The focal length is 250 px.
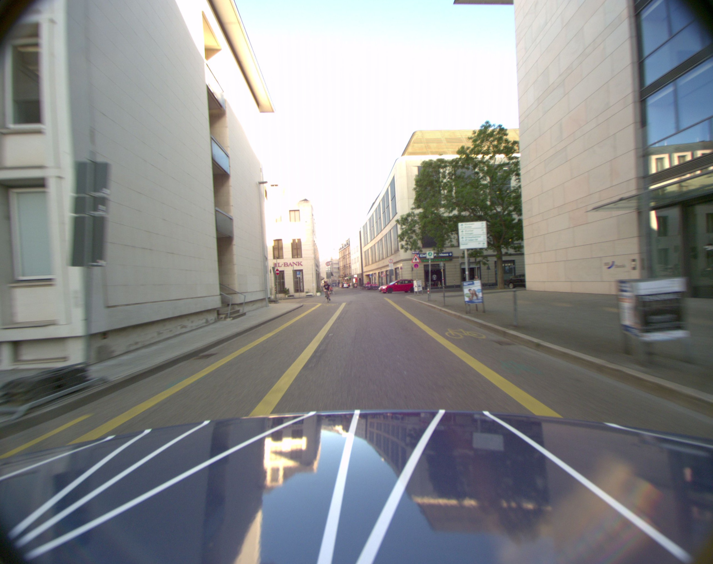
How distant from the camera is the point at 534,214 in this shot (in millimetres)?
15555

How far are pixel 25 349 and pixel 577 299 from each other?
712 inches

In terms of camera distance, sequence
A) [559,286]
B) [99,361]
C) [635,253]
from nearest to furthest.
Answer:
[99,361] → [635,253] → [559,286]

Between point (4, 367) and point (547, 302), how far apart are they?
1701cm

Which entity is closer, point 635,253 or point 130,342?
point 130,342

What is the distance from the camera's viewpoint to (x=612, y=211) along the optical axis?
1082 centimetres

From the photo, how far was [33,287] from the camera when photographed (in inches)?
209

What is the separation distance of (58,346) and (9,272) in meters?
1.95

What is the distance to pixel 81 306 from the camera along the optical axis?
5.17 m

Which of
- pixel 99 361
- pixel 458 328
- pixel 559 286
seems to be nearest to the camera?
pixel 99 361

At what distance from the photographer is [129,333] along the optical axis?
647 cm

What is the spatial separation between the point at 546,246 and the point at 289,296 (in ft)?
83.1

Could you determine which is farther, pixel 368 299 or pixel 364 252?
pixel 364 252

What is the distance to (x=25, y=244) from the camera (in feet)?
17.4

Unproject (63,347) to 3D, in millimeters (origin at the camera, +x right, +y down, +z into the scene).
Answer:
(-6112, 1306, 5199)

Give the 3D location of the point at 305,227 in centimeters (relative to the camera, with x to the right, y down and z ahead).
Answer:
(-683, -737, 3250)

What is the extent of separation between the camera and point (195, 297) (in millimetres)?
9236

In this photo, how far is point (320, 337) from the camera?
7872mm

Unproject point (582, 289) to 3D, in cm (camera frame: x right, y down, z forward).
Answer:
(1113, 23, 1242)

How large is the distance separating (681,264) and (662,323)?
28.7 ft

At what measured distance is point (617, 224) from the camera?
417 inches

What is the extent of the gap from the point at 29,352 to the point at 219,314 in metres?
6.02
